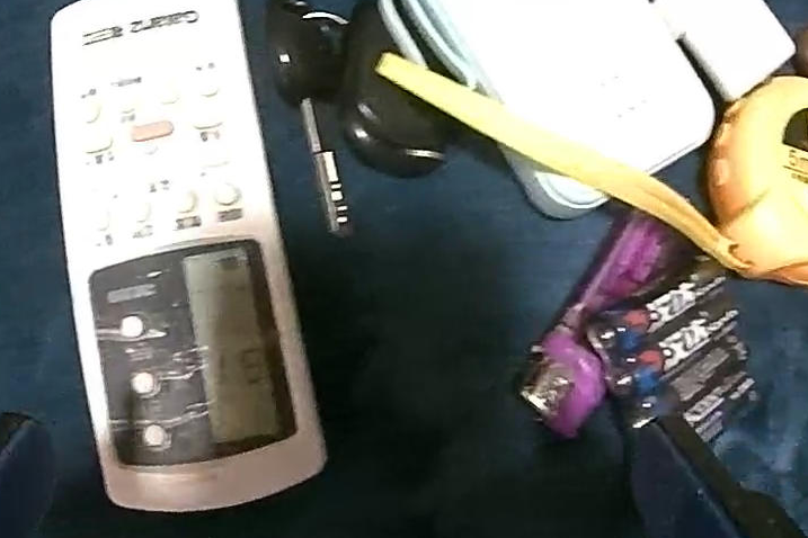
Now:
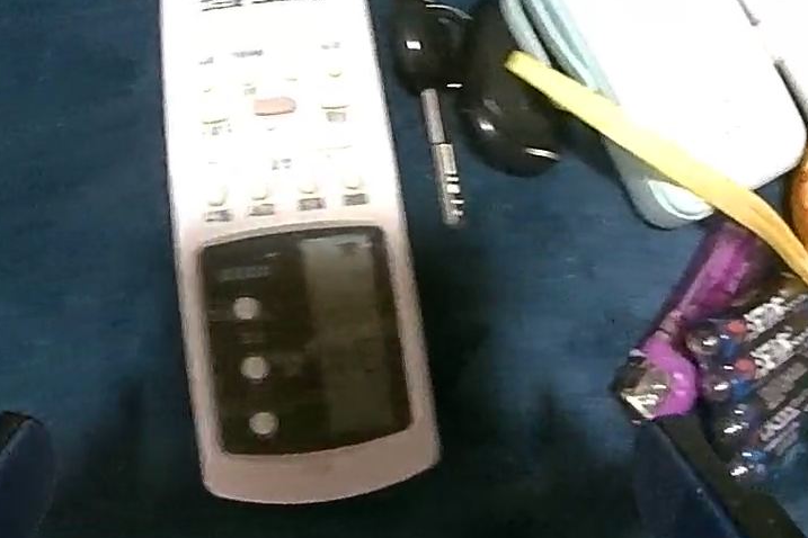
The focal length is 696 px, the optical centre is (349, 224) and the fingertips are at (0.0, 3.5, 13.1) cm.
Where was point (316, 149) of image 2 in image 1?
[192, 168]
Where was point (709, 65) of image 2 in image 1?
[598, 47]
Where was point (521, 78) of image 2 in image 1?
[390, 80]
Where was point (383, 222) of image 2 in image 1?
[259, 235]
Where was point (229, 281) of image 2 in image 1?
[116, 302]
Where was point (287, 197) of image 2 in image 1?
[166, 217]
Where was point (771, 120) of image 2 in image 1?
[673, 98]
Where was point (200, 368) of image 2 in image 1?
[96, 386]
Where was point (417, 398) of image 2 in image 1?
[300, 406]
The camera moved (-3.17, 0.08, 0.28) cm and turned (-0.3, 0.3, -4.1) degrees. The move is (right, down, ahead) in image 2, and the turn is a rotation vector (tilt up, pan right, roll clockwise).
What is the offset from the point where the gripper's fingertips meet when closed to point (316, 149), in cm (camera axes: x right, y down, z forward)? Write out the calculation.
Same point in image 1: (192, 168)
Lens distortion: small
Corrected for the turn = (192, 168) rotated by (0.3, -0.3, 4.1) degrees = (193, 153)
Disparity in x = 193 - 316 = -123 px
Pixels from centre = 193 - 349 = -156 px
Depth = (focal length · move right - pixels from centre · move ahead) / disparity = (696 · (-3.17) - (-156) · 0.28) / (-123) = (-2206.32 - (-43.68)) / (-123) = -2162.64 / (-123) = 17.6 cm
Right of the camera = (x - centre x) · depth / focal length = (316 - 349) · 17.6 / 696 = -0.8 cm
Down from the camera = (y - centre y) · depth / focal length = (149 - 224) · 17.6 / 696 = -1.9 cm
Offset = (right, down, depth) - fingertips = (-0.8, -1.9, 17.6) - (0.0, 3.5, 13.1) = (-0.8, -5.4, 4.5) cm
Would closing now pinch that exact spot? no
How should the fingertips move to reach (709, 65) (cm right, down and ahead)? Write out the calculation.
Same point in image 1: (598, 47)
Lens distortion: too large to triangulate
Depth by eye ≈ 17.6 cm
Right of the camera ≈ 10.3 cm
Down from the camera ≈ -4.5 cm
Offset = (right, down, depth) - fingertips = (10.3, -4.5, 17.6) - (0.0, 3.5, 13.1) = (10.3, -8.0, 4.5) cm
Would closing now pinch that exact spot? no
